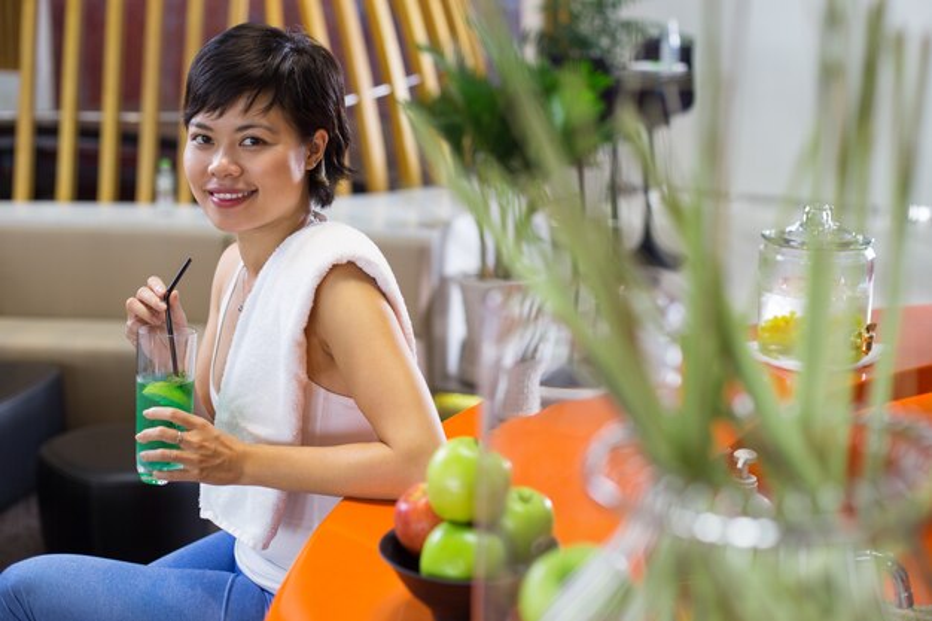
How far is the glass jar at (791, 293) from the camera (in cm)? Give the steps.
Opposite edges: (792, 223), (792, 360)
Real size ≈ 14.8 cm
Size in the image = 360 − 223 = 137 px
Focal length ≈ 1870 px
Distance = focal length × real size ÷ size in the image = 1870 × 14.8 ÷ 137 = 202.0 cm
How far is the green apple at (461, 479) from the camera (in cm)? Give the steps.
Opposite edges: (493, 452), (440, 519)
Real size ≈ 6.7 cm
Size in the image = √((493 − 440)² + (519 − 452)²) = 85 px
Distance = focal length × real size ÷ size in the image = 1870 × 6.7 ÷ 85 = 147.4 cm
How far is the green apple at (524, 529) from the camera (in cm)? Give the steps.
Opposite edges: (525, 486), (525, 562)
Real size ≈ 5.0 cm
Size in the image = 562 − 486 = 76 px
Distance = focal length × real size ÷ size in the image = 1870 × 5.0 ÷ 76 = 123.0 cm
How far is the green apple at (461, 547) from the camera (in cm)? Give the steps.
Opposite edges: (420, 554), (505, 554)
Real size ≈ 6.7 cm
Size in the image = 505 − 420 = 85 px
Distance = focal length × real size ÷ size in the image = 1870 × 6.7 ÷ 85 = 147.4 cm
